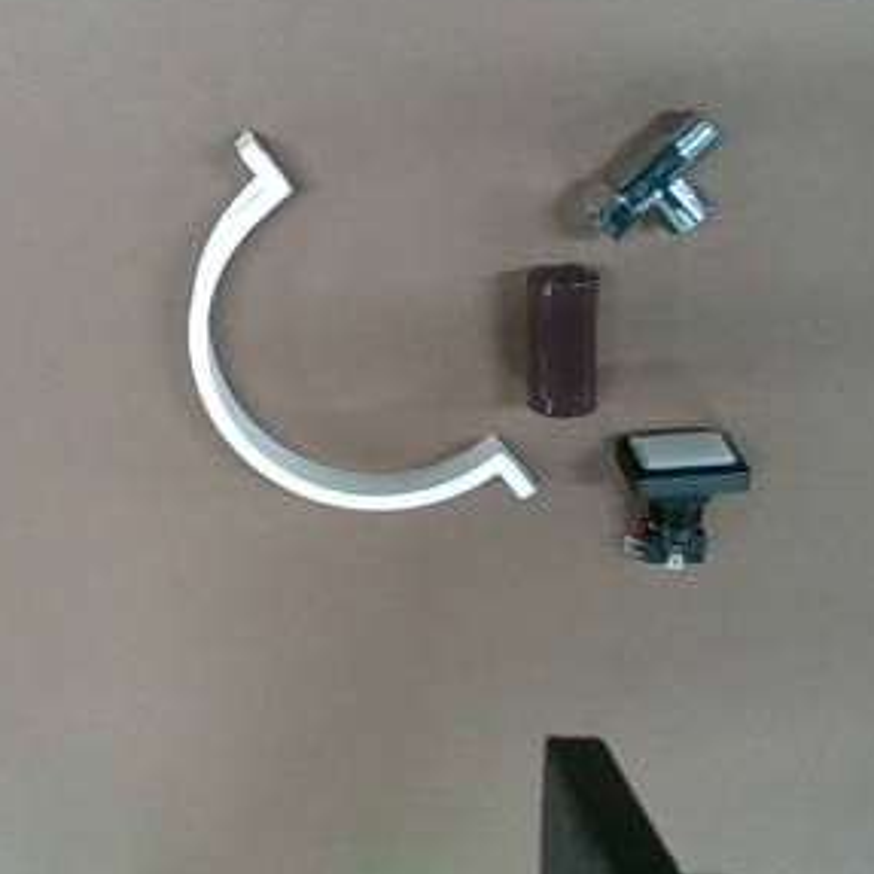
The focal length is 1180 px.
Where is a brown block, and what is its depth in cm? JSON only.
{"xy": [561, 336], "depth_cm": 49.9}
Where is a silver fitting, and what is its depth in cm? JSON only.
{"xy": [653, 175], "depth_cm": 48.0}
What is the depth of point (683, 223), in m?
0.492
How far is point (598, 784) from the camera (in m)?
0.135
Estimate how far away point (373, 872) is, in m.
0.623
